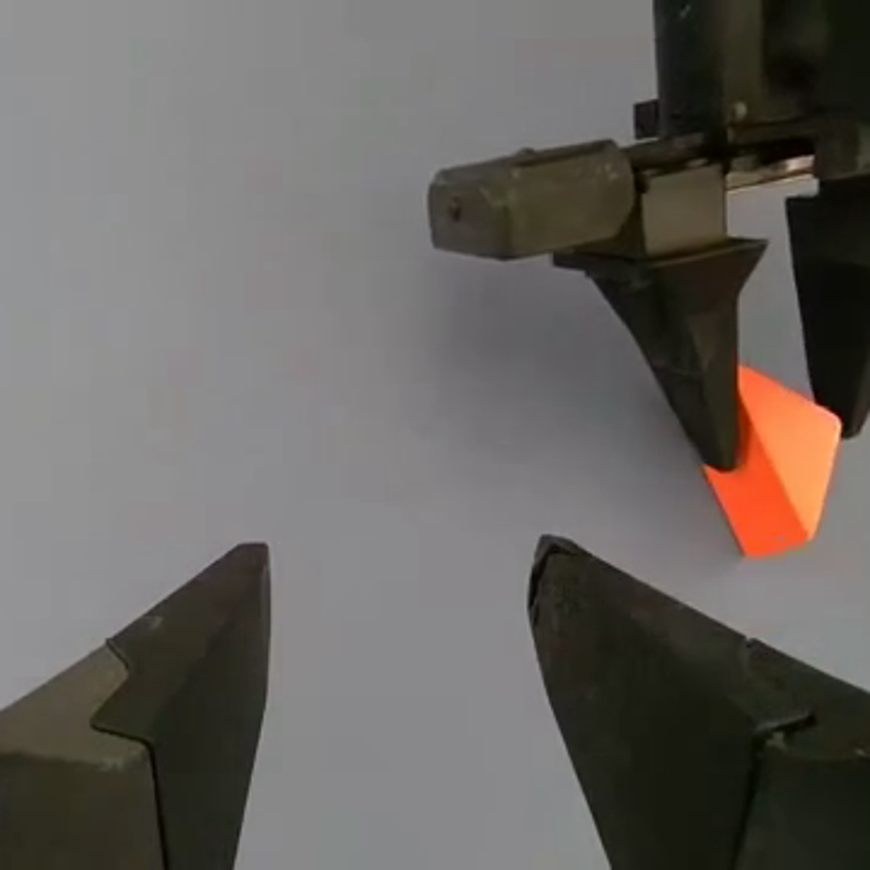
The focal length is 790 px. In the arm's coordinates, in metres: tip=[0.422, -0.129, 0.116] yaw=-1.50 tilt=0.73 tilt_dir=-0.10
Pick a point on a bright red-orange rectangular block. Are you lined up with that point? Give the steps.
Bright red-orange rectangular block: pixel (769, 494)
Spot straight below the gripper: (307, 661)
Gap right in the image: about 0.128 m
Gap up in the image: about 0.044 m
Image right, in the arm's axes = (cos(yaw), sin(yaw)) = (cos(-1.50), sin(-1.50)) = (0.071, -0.997)
Image up, in the arm's axes = (-sin(yaw), cos(yaw)) = (0.997, 0.071)
Move = gap right * image right + gap up * image up = 0.128 * (0.071, -0.997) + 0.044 * (0.997, 0.071) = (0.053, -0.124) m
New position = tip + move = (0.422, -0.129) + (0.053, -0.124) = (0.475, -0.253) m
Length of the move = sqrt(0.053^2 + (-0.124)^2) = 0.135 m
Lined up (within 0.02 m)? 0.135 >= 0.02, so no
